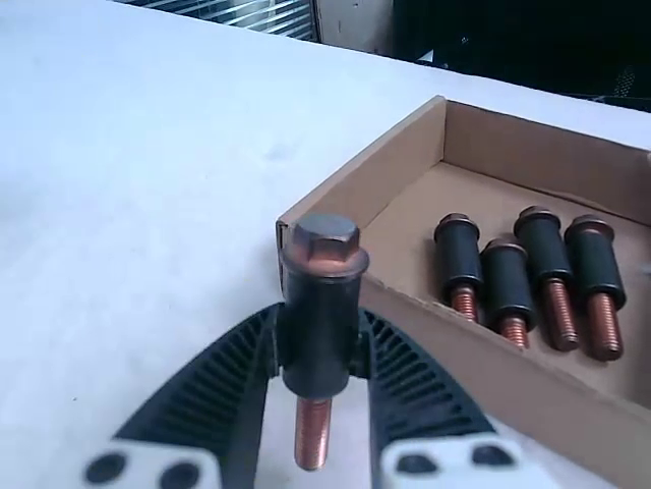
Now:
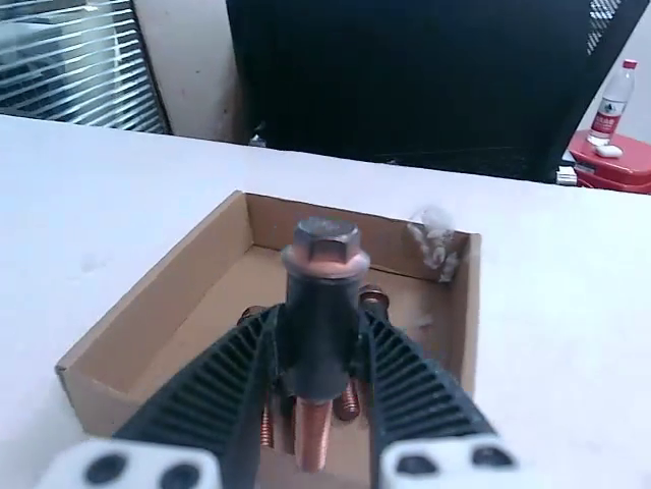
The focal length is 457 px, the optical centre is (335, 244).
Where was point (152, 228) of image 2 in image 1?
[336, 133]
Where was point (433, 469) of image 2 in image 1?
on the gripper
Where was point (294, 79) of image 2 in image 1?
[478, 7]
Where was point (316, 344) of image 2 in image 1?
on the gripper
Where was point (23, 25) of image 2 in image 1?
out of view
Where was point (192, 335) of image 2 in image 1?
[381, 236]
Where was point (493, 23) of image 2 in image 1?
out of view
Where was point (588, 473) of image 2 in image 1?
out of view
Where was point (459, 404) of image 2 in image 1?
on the gripper
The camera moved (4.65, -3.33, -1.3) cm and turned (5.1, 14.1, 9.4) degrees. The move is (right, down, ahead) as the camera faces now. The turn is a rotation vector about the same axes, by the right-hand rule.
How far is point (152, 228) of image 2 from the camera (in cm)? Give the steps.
In image 1: (336, 133)
Lens distortion: small
Corrected for the turn = (336, 133) rotated by (-5.1, -14.1, -9.4) degrees = (207, 183)
Parallax in x = 207 − 152 = 55 px
Pixels from centre = 207 − 335 = -128 px
Depth = (focal length × move right − pixels from centre × move ahead) / parallax = (457 × 4.65 − (-128) × (-1.3)) / 55 = (2125.05 − 166.4) / 55 = 1958.65 / 55 = 35.6 cm
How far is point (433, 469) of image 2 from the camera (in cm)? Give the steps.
In image 1: it moves with the camera, so can't triangulate
Depth ≈ 7.4 cm
